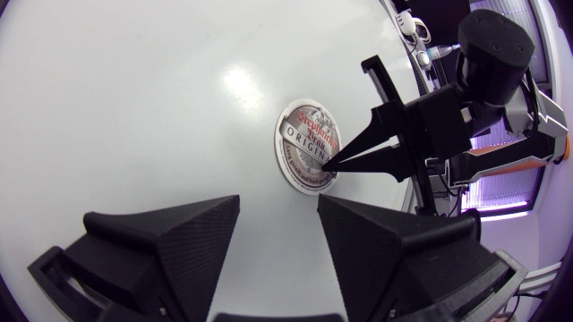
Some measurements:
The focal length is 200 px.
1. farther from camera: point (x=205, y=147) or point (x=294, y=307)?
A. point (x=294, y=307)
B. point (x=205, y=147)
A.
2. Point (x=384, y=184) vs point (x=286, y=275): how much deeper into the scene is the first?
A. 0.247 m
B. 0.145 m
B.
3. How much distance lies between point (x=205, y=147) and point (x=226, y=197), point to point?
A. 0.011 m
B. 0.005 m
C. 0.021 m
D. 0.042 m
D.
